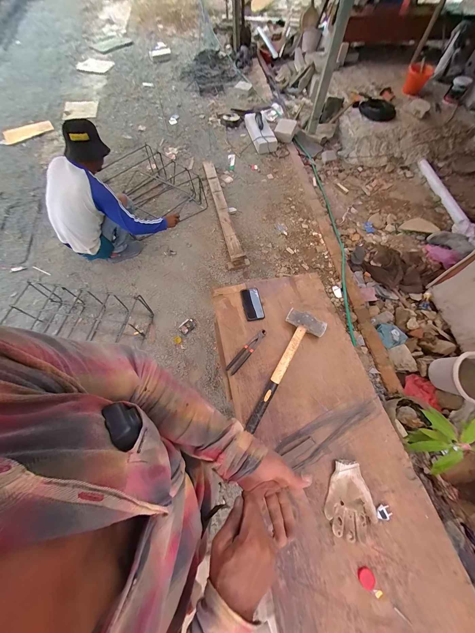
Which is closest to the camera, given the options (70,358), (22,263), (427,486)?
(70,358)

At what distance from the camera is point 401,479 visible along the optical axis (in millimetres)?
678

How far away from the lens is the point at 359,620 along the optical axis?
54.7 centimetres

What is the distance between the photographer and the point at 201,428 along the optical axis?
1.207ft

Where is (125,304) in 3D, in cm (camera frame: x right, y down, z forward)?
(-71.8, -7.5, 145.0)

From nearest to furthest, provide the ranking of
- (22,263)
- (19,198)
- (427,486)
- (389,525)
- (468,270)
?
(389,525), (427,486), (468,270), (22,263), (19,198)

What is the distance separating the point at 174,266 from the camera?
1.61m

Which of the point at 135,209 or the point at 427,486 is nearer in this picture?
the point at 427,486

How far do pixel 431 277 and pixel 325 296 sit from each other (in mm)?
1096

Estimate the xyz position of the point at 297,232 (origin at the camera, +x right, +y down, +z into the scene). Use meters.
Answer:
(0.461, -0.647, 1.747)

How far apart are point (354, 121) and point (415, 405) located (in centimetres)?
235.8

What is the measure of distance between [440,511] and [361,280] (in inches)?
51.29

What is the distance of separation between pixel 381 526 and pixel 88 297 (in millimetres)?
1702

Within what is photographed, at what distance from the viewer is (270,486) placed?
1.250 ft

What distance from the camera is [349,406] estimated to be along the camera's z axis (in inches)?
30.75

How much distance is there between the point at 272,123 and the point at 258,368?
2310 millimetres

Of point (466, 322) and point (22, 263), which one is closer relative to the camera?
point (466, 322)

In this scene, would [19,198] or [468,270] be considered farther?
[19,198]

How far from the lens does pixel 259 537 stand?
29.2 centimetres

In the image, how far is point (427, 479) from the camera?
3.629 feet

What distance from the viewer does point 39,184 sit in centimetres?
167.7

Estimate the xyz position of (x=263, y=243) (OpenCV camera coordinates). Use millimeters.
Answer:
(199, -549, 1711)

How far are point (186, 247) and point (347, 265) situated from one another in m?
1.17
